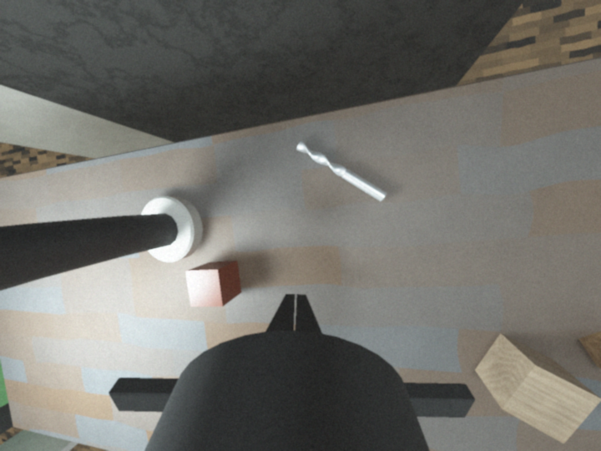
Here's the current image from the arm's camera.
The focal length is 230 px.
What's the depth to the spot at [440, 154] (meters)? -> about 0.236 metres
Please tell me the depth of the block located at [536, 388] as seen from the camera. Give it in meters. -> about 0.191 metres
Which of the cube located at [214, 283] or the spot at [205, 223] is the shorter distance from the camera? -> the cube located at [214, 283]
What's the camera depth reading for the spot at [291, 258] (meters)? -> about 0.287 metres
